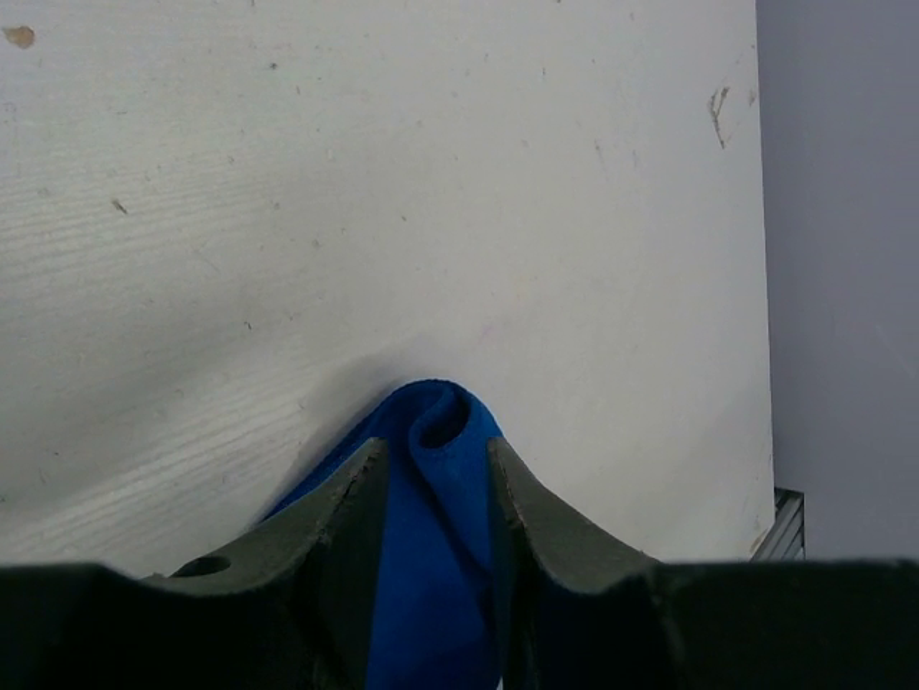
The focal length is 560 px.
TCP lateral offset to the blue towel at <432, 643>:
9 millimeters to the left.
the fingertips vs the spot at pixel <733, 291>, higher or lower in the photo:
Lower.
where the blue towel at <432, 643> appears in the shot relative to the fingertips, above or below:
Below.
